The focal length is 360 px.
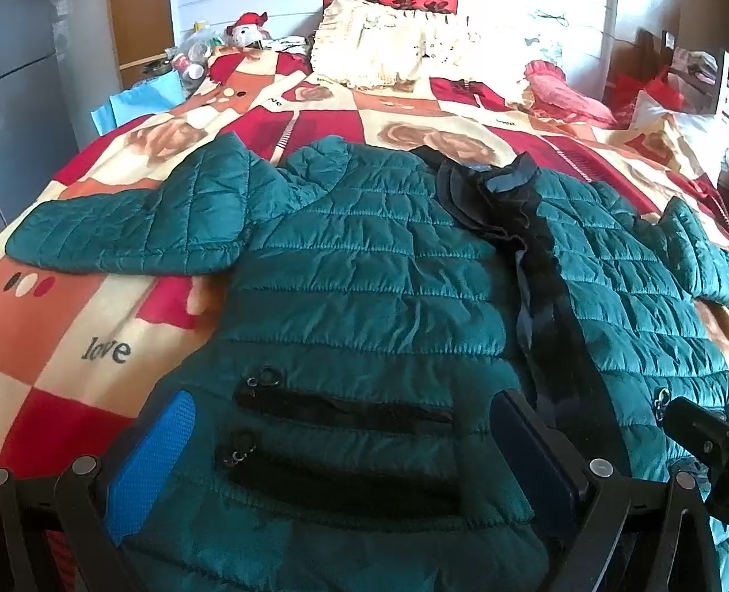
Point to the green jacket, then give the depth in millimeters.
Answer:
(380,288), 239 millimeters

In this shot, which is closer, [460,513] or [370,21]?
[460,513]

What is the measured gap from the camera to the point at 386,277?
0.806 ft

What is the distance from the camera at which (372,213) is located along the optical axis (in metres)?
0.309

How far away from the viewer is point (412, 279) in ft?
0.810

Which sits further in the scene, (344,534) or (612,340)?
(612,340)

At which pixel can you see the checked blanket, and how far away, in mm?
(76, 322), 239 mm

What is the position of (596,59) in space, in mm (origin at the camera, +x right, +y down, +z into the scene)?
(929, -915, 931)

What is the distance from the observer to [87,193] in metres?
0.398

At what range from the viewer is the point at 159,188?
32.2cm

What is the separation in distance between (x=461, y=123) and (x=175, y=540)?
72.2 centimetres

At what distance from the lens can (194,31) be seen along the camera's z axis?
986 mm

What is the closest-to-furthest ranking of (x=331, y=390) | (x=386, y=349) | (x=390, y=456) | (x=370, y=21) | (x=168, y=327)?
(x=390, y=456)
(x=331, y=390)
(x=386, y=349)
(x=168, y=327)
(x=370, y=21)

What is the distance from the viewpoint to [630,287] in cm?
26.7

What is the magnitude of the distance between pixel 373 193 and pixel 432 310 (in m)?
0.156

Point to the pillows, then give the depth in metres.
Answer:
(376, 46), 0.904 metres

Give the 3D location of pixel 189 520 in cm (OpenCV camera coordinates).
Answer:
(-7.5, 10.0, 11.9)

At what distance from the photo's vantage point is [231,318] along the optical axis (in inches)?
8.63

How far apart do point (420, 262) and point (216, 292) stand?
16.4 centimetres

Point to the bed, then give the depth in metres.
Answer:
[76, 369], 0.204 metres

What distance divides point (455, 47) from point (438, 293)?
3.594ft
